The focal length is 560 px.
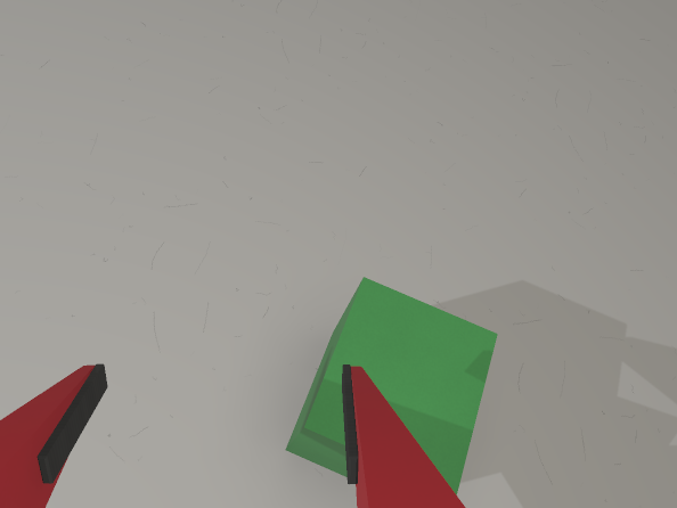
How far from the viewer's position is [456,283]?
0.30 metres

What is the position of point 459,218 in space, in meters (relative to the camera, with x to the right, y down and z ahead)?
(0.068, -0.020, 0.318)

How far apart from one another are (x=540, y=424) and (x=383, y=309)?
0.12 metres

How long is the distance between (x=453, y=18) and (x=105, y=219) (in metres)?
0.26

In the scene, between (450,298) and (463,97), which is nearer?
(450,298)

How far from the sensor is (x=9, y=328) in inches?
9.96

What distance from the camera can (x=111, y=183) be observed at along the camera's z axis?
291mm

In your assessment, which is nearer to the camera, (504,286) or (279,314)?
(279,314)

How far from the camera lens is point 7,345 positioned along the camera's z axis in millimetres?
250

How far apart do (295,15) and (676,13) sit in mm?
290

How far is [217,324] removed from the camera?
270 mm

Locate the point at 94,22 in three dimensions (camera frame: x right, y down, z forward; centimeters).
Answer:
(-14.7, -14.0, 33.3)

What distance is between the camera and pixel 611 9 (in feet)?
1.37

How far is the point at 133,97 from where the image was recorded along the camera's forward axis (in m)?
0.32

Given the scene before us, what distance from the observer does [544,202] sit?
13.11 inches

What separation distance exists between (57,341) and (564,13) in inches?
15.39

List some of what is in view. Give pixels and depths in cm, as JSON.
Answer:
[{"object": "block", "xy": [408, 370], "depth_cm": 20.1}]
